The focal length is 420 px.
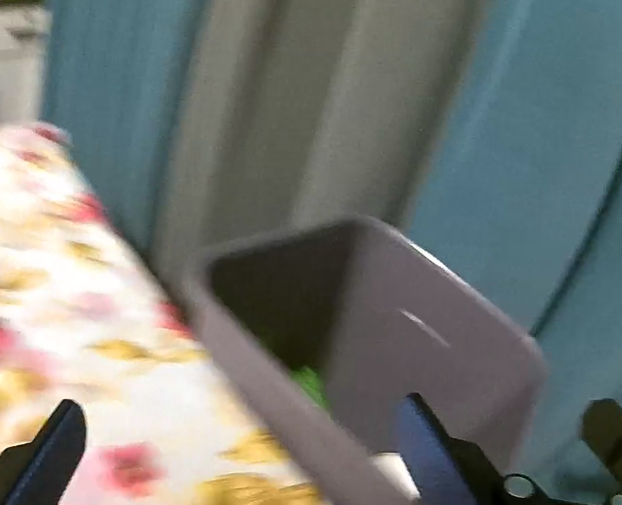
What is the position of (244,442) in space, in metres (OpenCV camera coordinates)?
(-0.033, 0.101, 0.204)

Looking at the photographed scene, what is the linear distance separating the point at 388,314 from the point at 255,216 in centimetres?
17.9

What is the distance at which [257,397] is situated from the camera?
0.712 ft

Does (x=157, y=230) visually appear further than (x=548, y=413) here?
Yes

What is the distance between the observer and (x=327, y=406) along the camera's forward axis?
0.483 m

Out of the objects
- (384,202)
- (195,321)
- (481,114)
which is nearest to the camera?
(195,321)

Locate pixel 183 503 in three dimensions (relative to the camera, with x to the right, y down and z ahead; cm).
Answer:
(-5.6, 11.7, 16.3)

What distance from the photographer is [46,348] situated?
0.201m

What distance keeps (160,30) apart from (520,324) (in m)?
0.508

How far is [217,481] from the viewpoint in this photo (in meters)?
0.180

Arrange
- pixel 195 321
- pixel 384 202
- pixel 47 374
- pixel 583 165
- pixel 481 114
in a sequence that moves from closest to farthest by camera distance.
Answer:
pixel 47 374, pixel 195 321, pixel 583 165, pixel 481 114, pixel 384 202

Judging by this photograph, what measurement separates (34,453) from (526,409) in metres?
0.310

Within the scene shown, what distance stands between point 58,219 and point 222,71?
0.691 ft

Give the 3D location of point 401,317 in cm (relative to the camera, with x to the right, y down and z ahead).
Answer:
(9.0, 6.2, 40.4)

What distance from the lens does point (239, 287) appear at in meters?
0.290

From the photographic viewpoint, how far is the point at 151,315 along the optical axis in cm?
25.5

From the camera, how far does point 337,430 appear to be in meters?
0.181

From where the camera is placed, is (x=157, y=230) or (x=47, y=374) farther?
(x=157, y=230)

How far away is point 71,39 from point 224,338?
2.983 ft

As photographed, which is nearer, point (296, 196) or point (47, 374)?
point (47, 374)

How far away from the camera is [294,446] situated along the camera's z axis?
8.06 inches

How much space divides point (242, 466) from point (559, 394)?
0.806 ft

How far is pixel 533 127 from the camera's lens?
298mm
